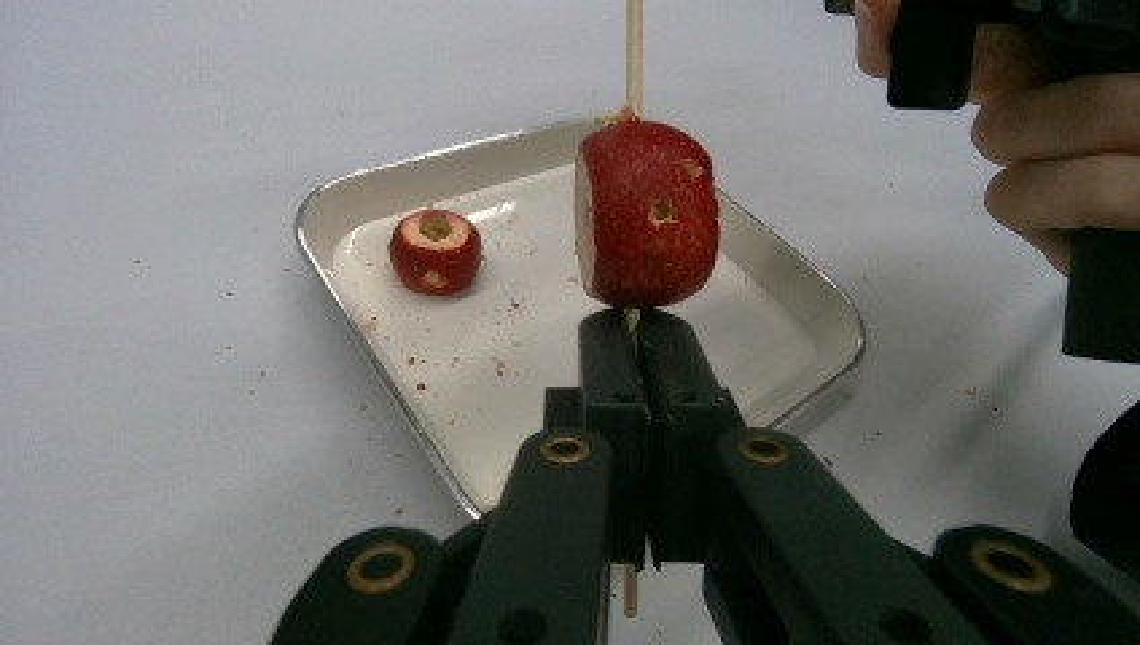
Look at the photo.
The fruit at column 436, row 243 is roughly 28 mm across.
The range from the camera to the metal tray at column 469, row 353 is 179 mm.
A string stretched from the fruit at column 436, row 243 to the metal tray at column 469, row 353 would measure 37 mm.
